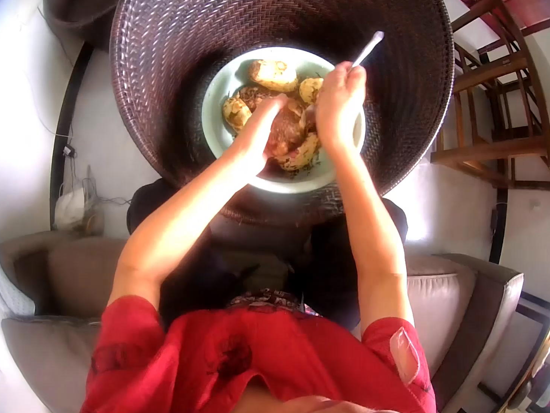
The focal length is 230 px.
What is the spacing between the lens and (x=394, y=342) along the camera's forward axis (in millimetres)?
204

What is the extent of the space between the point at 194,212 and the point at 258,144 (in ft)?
0.42

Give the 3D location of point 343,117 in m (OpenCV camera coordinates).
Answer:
(0.088, -0.115, 0.273)

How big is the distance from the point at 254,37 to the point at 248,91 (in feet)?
0.62

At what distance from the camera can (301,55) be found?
1.270 ft

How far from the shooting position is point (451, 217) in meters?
0.95

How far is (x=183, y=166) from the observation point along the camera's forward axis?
41.5cm

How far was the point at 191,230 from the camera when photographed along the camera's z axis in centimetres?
31.3

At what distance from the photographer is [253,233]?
81.3cm

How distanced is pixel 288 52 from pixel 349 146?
247 millimetres

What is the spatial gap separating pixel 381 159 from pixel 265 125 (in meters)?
0.32

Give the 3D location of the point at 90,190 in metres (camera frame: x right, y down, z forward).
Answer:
(-0.767, -0.073, 0.731)

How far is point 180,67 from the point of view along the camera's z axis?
368 millimetres

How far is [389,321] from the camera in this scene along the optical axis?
0.24 meters

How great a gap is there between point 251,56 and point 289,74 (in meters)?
0.08

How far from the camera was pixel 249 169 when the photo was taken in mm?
323

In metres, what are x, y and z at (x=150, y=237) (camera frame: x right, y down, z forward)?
(-0.171, 0.041, 0.282)

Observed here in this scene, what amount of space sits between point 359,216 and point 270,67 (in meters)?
0.30
